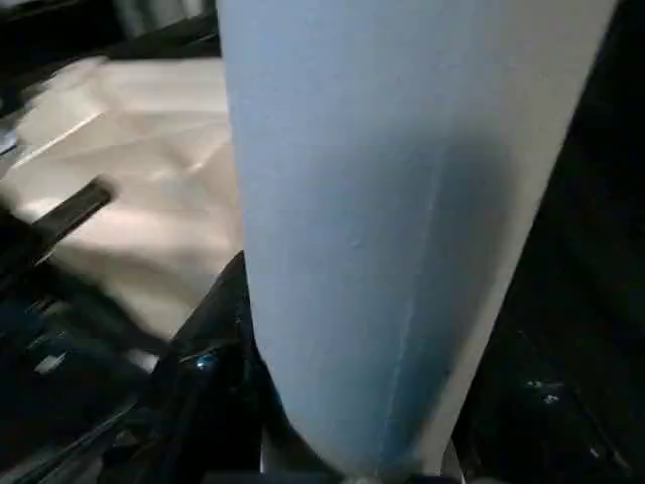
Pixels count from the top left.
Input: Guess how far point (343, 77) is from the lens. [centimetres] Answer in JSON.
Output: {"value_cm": 4.1}
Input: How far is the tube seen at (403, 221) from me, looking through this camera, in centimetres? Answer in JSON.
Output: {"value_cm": 4.8}
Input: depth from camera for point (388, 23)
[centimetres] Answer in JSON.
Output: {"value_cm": 3.8}
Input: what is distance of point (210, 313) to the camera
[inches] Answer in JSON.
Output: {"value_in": 3.0}
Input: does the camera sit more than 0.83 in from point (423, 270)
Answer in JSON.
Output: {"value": true}
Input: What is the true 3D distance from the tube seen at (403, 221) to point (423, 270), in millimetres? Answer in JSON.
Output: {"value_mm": 8}
